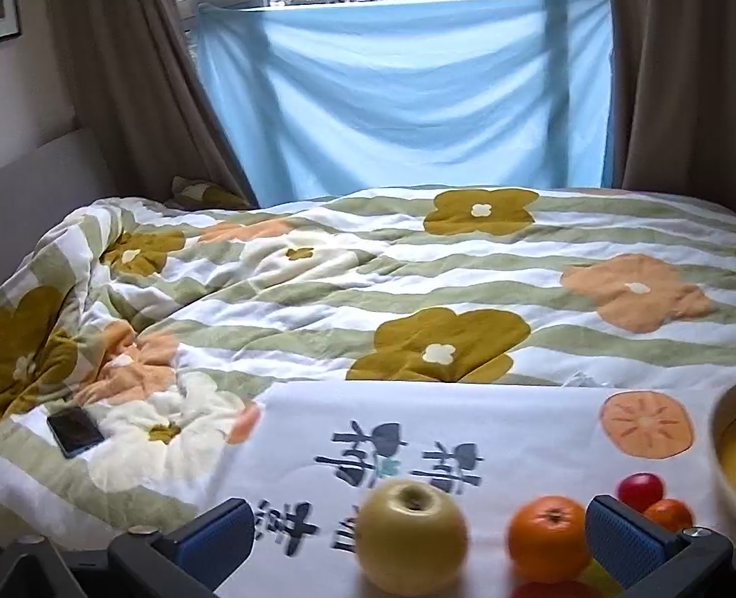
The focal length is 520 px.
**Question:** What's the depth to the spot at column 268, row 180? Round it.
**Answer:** 177 centimeters.

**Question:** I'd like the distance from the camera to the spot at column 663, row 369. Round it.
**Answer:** 70 centimeters.

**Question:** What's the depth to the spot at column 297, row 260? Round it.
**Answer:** 114 centimeters.

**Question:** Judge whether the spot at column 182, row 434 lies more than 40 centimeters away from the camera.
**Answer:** Yes.

